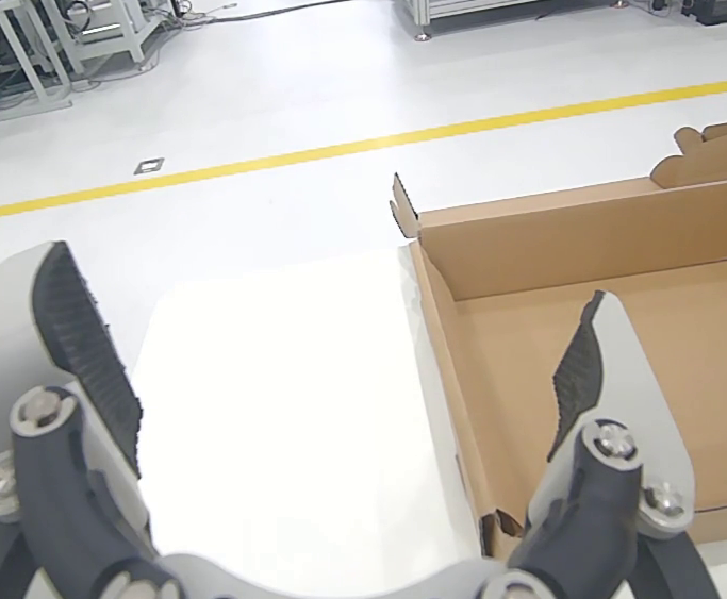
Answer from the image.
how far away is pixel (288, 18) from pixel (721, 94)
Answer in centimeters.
Just about 275.0 centimeters.
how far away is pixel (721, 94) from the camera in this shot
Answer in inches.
It's roughly 78.3 inches from the lens.
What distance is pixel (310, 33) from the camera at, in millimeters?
3208 millimeters.
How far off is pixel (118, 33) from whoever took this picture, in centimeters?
I'd say 332.2 centimeters.
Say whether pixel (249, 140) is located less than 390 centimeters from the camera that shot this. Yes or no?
yes
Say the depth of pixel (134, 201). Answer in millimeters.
Maybe 2003 millimeters.
